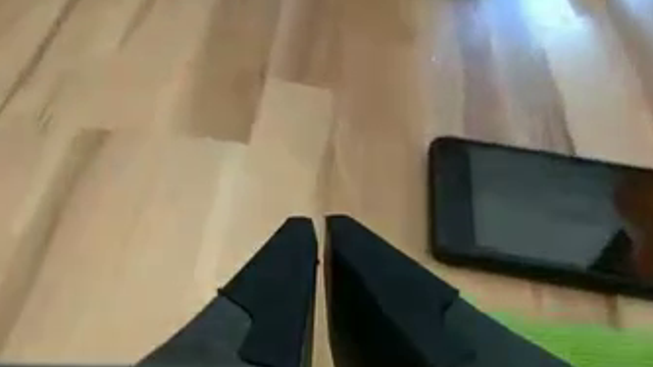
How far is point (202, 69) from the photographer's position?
358 millimetres

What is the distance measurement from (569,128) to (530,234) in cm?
9.2

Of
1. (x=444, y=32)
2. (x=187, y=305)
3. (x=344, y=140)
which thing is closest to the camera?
(x=187, y=305)

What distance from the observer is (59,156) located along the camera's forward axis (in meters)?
0.302

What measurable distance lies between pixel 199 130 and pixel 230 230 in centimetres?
6.7

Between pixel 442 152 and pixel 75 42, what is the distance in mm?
221

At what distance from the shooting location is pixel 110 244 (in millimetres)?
272

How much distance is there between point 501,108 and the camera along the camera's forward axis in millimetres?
364

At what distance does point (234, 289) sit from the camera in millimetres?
76

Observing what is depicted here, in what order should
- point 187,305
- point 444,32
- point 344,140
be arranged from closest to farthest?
point 187,305 < point 344,140 < point 444,32

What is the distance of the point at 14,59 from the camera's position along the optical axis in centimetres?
34.5

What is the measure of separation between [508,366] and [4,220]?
0.868 feet

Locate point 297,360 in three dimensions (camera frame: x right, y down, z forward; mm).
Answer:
(-3, 17, 63)

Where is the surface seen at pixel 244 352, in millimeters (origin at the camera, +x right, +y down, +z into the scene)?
(-8, 17, 63)

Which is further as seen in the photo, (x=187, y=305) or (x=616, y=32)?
(x=616, y=32)

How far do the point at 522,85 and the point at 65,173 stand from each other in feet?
0.856

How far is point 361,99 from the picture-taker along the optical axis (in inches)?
14.09

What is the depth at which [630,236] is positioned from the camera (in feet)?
1.004

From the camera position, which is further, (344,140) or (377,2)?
(377,2)

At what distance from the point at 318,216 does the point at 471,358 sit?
0.765 feet

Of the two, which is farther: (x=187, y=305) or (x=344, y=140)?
(x=344, y=140)

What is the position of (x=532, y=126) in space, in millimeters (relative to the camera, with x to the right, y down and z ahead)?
(111, -32, 358)

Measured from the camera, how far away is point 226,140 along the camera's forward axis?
323mm
